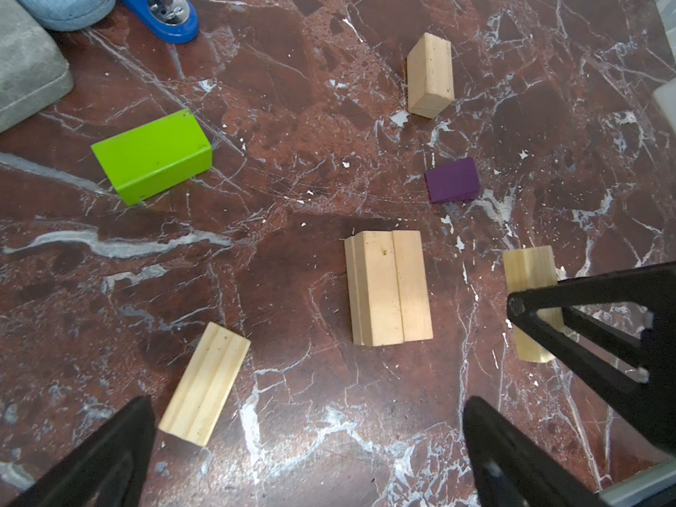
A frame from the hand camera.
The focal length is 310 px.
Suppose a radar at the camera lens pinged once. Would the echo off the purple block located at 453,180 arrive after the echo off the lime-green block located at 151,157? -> yes
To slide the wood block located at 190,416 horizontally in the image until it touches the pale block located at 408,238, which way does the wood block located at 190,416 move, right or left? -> right
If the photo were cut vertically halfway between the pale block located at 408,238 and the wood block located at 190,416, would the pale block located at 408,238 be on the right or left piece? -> right
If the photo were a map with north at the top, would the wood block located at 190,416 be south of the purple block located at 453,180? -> yes
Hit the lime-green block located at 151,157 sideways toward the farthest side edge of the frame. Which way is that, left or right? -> right
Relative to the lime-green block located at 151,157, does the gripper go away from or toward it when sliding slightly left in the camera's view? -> toward
